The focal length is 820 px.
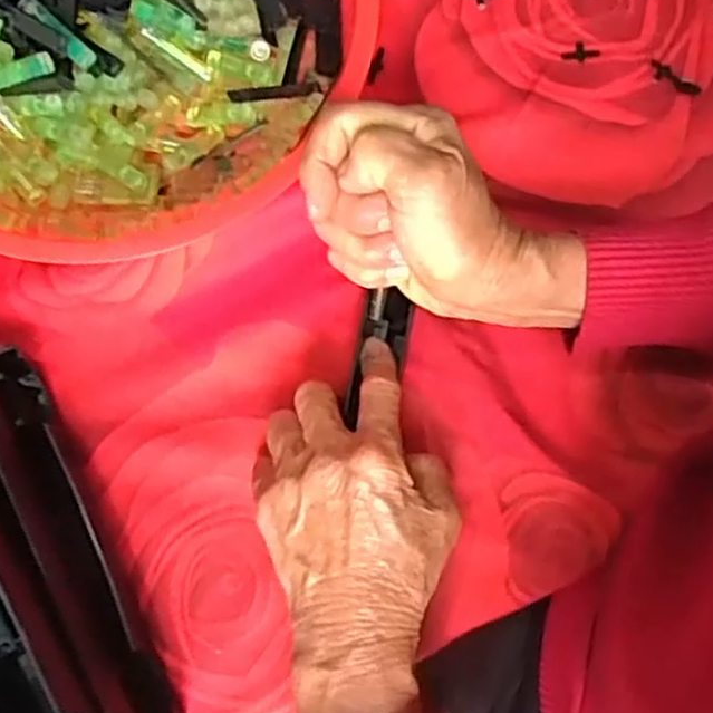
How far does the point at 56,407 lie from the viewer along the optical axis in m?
0.41

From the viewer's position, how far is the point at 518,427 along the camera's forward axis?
1.291 feet

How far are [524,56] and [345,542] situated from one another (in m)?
0.29

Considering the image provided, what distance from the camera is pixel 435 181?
0.32m

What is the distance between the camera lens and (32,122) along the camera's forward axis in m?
0.41

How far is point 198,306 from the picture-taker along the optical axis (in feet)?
1.38

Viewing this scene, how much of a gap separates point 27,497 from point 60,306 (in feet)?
0.35

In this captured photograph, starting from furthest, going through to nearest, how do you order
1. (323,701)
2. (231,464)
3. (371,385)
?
(231,464)
(371,385)
(323,701)

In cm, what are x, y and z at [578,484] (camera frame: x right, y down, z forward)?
(10.7, 6.2, 38.7)

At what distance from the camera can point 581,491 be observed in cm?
38.7

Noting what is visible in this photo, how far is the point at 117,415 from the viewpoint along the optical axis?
0.41 metres

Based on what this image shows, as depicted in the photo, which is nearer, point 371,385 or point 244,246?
point 371,385

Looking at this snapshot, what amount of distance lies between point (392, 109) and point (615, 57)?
0.604ft

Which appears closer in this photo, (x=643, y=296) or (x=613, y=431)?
(x=643, y=296)

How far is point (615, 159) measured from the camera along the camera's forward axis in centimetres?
43.4

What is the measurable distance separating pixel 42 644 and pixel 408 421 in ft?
0.64

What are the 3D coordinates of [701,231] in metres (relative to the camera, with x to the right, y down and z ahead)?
(0.151, -0.054, 0.355)

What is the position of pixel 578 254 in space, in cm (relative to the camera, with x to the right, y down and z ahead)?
(9.5, -4.3, 34.6)

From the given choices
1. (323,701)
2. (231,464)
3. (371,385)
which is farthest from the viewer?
(231,464)

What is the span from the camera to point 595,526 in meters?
0.39

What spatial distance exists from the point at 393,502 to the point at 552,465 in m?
0.10

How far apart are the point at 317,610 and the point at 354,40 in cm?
25.4
